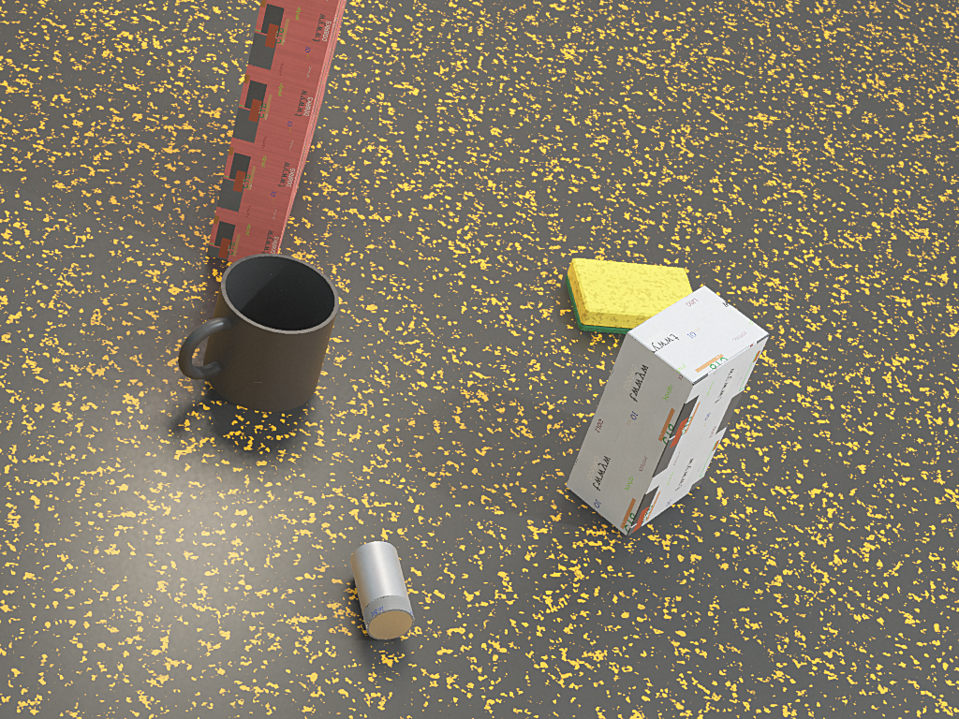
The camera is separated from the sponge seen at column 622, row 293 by 1.74 m.
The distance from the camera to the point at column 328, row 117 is 1.86 m.
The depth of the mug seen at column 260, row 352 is 1.53 m.
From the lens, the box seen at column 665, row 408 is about 1.49 m away.
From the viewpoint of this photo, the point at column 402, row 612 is 1.42 m away.
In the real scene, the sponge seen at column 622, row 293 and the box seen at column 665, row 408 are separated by 0.26 m, point to point.
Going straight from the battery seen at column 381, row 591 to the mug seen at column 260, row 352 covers 0.21 m.
